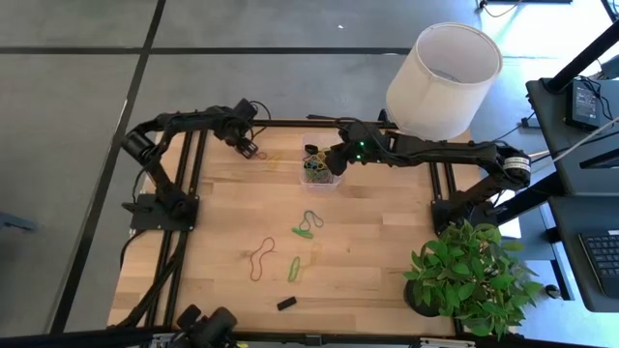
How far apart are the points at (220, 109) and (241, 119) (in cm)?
7.0
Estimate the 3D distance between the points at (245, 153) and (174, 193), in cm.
26.4
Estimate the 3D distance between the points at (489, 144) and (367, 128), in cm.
27.3
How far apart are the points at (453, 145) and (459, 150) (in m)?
0.020
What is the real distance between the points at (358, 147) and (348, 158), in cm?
5.4
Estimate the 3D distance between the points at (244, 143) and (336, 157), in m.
0.377
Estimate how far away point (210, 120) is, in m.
0.843
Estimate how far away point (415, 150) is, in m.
0.743
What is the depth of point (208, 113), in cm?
85.7
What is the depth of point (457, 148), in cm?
70.5
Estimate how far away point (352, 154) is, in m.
0.860
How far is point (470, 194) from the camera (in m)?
0.851
